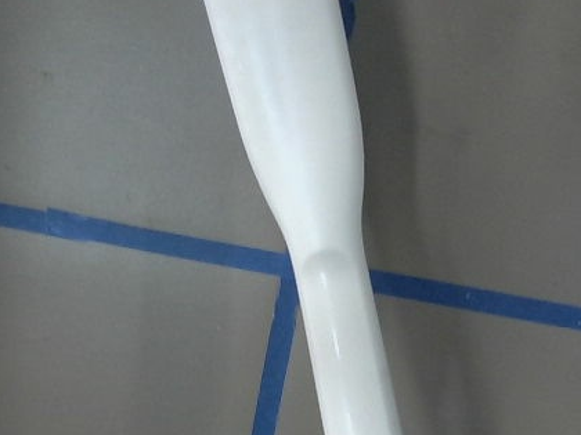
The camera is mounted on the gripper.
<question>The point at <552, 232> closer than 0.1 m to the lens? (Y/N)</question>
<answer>N</answer>
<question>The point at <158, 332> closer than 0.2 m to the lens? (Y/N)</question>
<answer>N</answer>
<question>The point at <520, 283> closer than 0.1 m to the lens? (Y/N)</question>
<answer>N</answer>
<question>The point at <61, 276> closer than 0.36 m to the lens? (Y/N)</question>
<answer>Y</answer>
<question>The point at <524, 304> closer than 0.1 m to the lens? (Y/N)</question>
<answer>N</answer>
